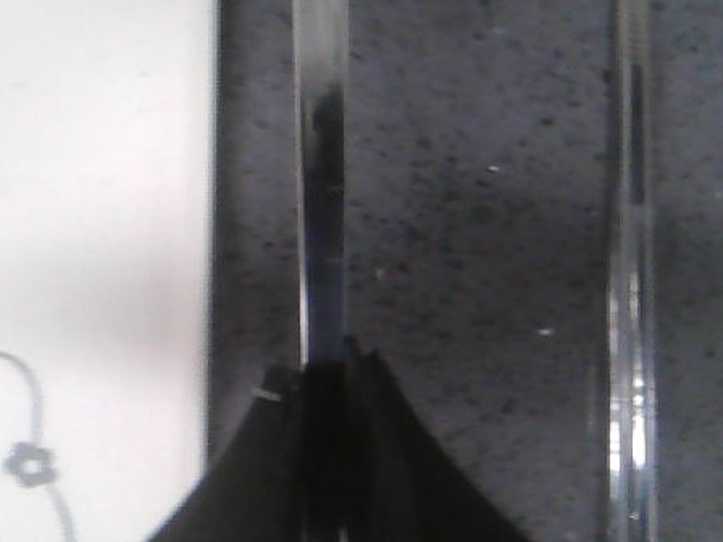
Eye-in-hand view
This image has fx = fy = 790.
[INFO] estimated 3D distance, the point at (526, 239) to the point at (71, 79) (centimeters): 11.8
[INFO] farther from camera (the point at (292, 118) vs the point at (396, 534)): point at (292, 118)
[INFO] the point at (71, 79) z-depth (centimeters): 18.1
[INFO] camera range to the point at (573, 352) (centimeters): 20.9
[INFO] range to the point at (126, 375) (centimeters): 19.1
